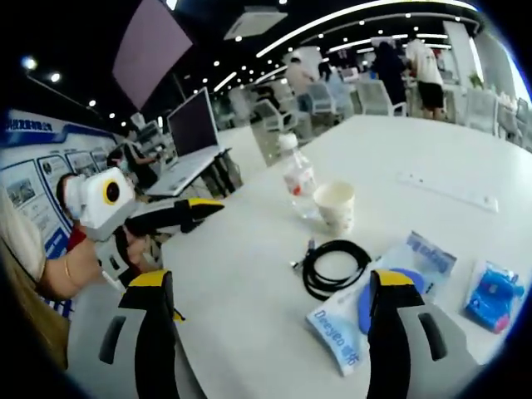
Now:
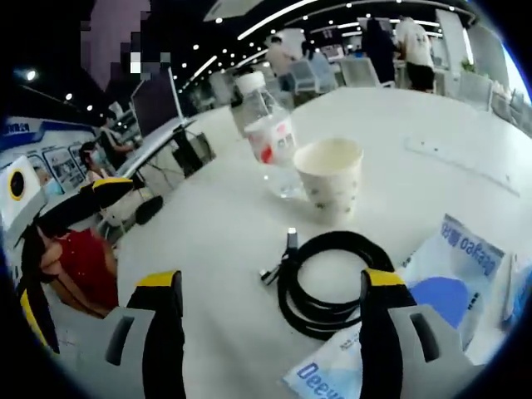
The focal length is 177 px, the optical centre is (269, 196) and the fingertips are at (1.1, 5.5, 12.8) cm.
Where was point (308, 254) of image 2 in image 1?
[320, 253]
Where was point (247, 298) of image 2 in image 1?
[281, 278]
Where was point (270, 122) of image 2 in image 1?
[300, 170]
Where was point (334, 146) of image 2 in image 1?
[339, 187]
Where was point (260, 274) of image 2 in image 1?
[291, 264]
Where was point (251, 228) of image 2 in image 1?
[283, 237]
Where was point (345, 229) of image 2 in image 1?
[343, 239]
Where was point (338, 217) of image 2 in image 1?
[339, 231]
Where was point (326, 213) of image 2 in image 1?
[331, 228]
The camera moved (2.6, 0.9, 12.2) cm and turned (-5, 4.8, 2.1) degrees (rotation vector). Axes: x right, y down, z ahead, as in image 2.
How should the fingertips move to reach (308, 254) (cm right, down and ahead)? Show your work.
In image 1: (320, 253)
Lens distortion: too large to triangulate
Estimated depth ≈ 16.8 cm
Right of the camera ≈ 3.9 cm
Down from the camera ≈ 5.8 cm
Offset = (right, down, depth) - fingertips = (3.9, 5.8, 16.8) - (1.1, 5.5, 12.8) = (2.8, 0.3, 4.0) cm
Between the fingers? no
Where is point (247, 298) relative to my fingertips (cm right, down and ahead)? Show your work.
In image 1: (281, 278)
Lens distortion: large, but it mostly cancels out here
With the camera's turn undone = (281, 278) rotated by (5, -4.8, -2.1) degrees = (269, 260)
Disparity in y = 260 - 298 = -38 px
Pixels from centre = 260 - 196 = 64 px
Depth = (focal length · move down - pixels from centre · move ahead) / disparity = (177 · 0.9 - 64 · 12.2) / (-38) = (159.3 - 780.8) / (-38) = -621.5 / (-38) = 16.4 cm
Right of the camera ≈ -2.4 cm
Down from the camera ≈ 10.8 cm
Offset = (right, down, depth) - fingertips = (-2.4, 10.8, 16.4) - (1.1, 5.5, 12.8) = (-3.5, 5.3, 3.6) cm
Between the fingers? no
